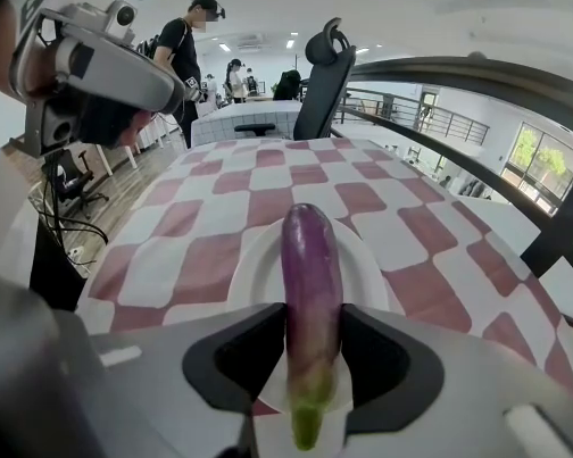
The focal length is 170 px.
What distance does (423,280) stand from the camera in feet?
0.452

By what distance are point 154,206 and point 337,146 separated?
17.77 inches

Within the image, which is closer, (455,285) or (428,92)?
(455,285)

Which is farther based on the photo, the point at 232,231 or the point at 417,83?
the point at 417,83

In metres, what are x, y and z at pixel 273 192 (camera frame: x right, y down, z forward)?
(-0.021, -0.057, 0.271)

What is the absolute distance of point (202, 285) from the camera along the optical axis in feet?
0.518

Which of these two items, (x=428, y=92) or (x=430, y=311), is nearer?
(x=430, y=311)

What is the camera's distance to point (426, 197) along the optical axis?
24.3 centimetres

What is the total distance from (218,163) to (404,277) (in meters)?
0.414

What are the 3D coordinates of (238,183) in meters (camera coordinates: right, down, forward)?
(-0.087, -0.080, 0.300)

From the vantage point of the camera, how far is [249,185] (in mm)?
292

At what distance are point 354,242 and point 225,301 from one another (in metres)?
0.138

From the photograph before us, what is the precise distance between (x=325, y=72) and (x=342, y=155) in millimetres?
513

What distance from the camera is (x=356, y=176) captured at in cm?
30.1

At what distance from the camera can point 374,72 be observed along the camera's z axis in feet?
1.519

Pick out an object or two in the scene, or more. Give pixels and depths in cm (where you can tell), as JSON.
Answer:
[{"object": "purple eggplant", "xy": [309, 279]}, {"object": "white plate", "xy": [249, 261], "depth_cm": 16.2}]

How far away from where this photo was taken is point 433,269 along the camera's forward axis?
0.470 feet

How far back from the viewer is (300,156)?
1.264 feet
